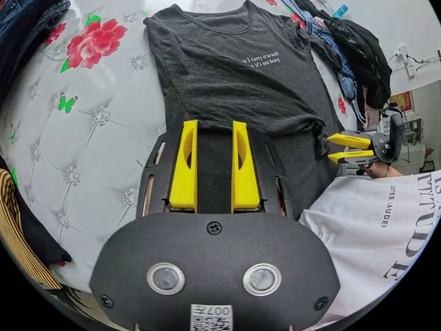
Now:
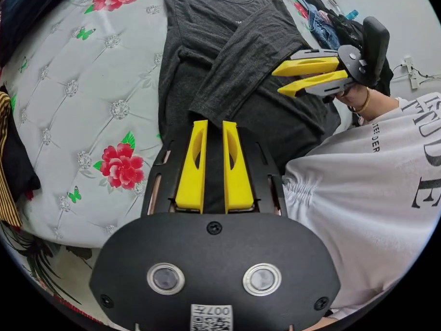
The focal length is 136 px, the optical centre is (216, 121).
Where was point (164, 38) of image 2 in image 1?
[162, 107]
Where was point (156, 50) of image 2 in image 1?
[155, 124]
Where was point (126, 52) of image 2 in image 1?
[120, 131]
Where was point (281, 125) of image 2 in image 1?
[296, 171]
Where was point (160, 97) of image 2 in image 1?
hidden
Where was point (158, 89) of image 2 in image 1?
hidden
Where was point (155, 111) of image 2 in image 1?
hidden
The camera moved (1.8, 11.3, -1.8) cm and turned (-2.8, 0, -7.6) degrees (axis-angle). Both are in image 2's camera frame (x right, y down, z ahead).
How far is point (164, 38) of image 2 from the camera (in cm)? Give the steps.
Match in image 1: (162, 107)
Lens distortion: too large to triangulate
Depth ≈ 22.6 cm
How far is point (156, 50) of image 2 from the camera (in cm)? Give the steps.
Match in image 1: (155, 124)
Lens distortion: too large to triangulate
Depth ≈ 21.9 cm
